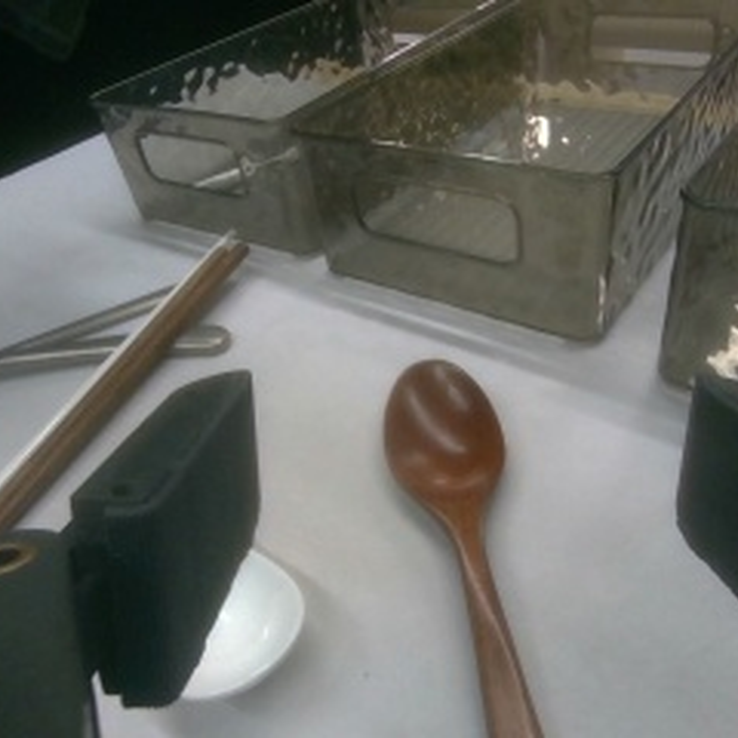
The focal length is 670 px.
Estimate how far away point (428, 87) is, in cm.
39.9
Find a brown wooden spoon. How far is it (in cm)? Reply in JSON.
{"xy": [444, 432], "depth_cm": 22.7}
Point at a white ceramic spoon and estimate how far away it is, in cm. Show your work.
Position in the image: (253, 625)
Edges: (225, 695), (284, 570)
Span in the image = sqrt((284 - 225)**2 + (695 - 570)**2) = 138 px
Physical span ~ 3.7 cm
Distance from the camera = focal length * physical span / span in the image = 670 * 3.7 / 138 = 18.0 cm
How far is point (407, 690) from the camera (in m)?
0.181
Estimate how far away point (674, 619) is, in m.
0.187
